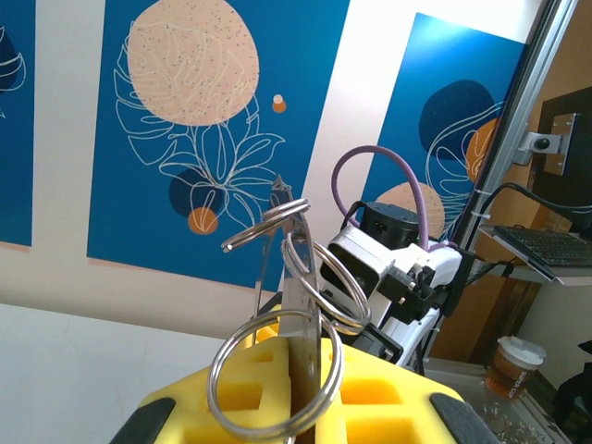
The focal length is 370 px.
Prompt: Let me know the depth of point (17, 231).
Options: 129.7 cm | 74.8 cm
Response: 74.8 cm

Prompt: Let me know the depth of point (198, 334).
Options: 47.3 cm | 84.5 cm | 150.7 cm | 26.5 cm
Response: 84.5 cm

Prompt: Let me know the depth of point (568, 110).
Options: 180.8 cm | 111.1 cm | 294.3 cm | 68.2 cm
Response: 68.2 cm

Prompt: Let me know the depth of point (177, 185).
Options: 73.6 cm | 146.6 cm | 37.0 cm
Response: 73.6 cm

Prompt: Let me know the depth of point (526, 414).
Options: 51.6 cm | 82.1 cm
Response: 82.1 cm

